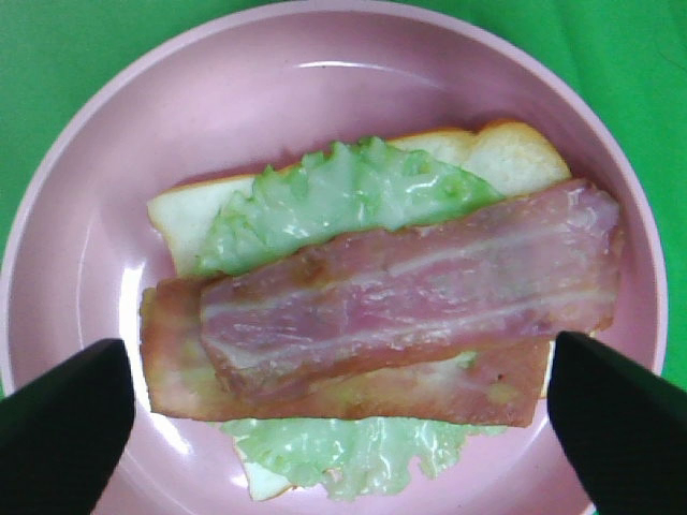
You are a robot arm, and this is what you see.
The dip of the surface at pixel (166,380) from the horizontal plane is 4°.
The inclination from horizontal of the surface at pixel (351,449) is 5°.
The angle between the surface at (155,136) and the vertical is 45°.
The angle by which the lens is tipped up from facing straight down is 15°.
